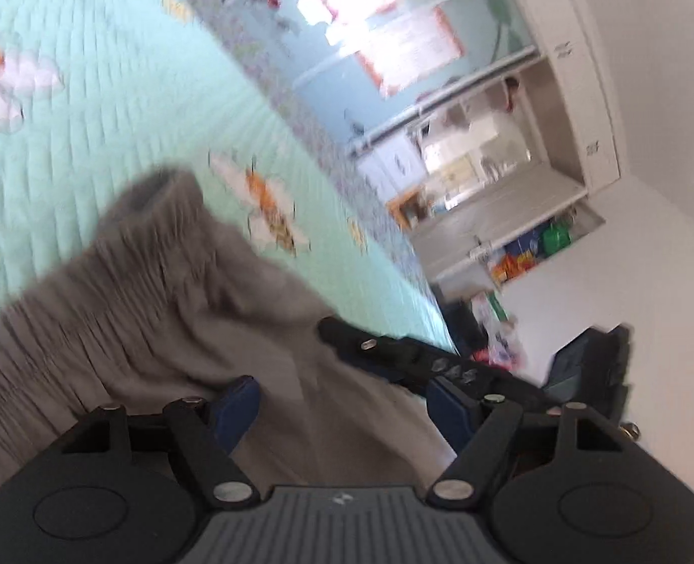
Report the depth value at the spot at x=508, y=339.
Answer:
75.9 inches.
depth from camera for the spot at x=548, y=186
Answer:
About 106.5 inches from the camera.
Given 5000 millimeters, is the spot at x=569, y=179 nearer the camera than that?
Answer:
Yes.
